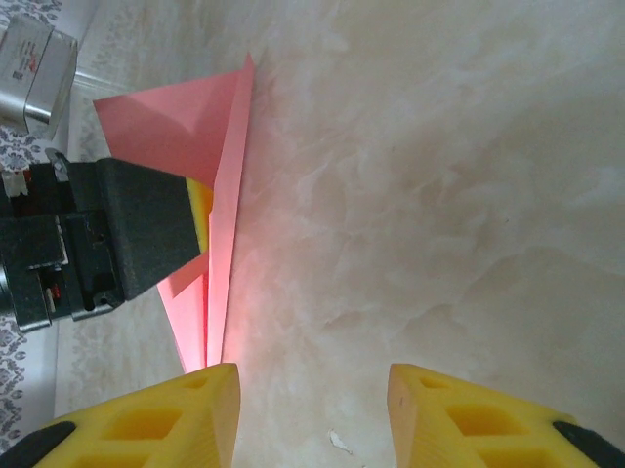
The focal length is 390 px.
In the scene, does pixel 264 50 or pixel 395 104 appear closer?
pixel 395 104

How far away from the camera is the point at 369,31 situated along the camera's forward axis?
15.3cm

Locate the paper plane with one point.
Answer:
(186,127)

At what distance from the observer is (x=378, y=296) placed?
0.461ft

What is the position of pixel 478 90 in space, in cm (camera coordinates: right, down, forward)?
(5.1, -4.6, 11.8)

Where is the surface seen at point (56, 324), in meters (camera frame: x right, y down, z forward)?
(-0.426, 0.143, 0.632)

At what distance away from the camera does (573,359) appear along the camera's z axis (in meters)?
0.09

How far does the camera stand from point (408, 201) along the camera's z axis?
13.4cm

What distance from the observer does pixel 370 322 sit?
142 millimetres

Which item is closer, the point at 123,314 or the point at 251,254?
the point at 251,254

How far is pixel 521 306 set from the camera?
104 millimetres

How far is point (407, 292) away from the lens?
0.431ft

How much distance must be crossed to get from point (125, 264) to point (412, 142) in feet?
0.40

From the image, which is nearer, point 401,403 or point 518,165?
point 401,403

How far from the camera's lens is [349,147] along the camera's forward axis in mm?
157

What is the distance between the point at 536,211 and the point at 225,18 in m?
0.23

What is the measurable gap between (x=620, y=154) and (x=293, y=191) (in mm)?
123
